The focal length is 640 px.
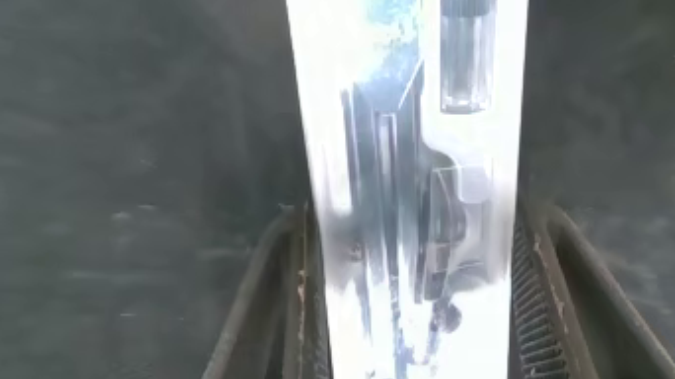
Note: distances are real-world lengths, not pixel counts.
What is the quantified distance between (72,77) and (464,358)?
0.100m

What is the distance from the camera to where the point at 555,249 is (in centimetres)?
10.5

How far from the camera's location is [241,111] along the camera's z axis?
0.464ft

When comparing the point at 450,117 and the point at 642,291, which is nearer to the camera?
the point at 450,117

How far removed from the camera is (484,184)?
116 millimetres

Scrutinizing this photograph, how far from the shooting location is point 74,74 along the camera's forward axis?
13.5 centimetres

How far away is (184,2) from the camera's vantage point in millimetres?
133

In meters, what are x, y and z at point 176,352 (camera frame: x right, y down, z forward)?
(-0.040, 0.041, 0.159)

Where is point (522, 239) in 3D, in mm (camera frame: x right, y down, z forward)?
(33, 9, 114)

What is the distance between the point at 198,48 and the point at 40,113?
3.6cm

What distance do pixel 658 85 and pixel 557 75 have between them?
2.6cm

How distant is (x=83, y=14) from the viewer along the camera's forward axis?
0.431 feet

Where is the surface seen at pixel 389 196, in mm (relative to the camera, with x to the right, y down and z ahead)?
(10, 1, 116)

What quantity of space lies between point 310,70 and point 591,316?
2.33 inches

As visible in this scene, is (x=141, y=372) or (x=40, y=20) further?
(x=141, y=372)

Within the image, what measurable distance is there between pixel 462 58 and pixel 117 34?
7.1cm

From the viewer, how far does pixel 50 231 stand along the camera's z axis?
0.145m

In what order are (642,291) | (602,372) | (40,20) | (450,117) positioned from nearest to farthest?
(602,372), (450,117), (40,20), (642,291)

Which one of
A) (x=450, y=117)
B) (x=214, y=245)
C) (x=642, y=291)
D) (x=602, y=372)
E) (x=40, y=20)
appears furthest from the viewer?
(x=642, y=291)

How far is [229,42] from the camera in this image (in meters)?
0.137

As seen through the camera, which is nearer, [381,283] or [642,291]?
[381,283]

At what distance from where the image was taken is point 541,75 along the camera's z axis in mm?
147
